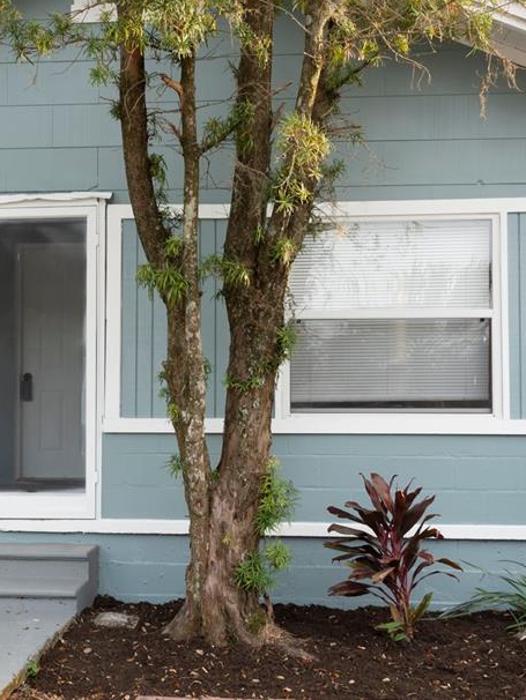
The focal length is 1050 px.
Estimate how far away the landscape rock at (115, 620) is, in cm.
609.0
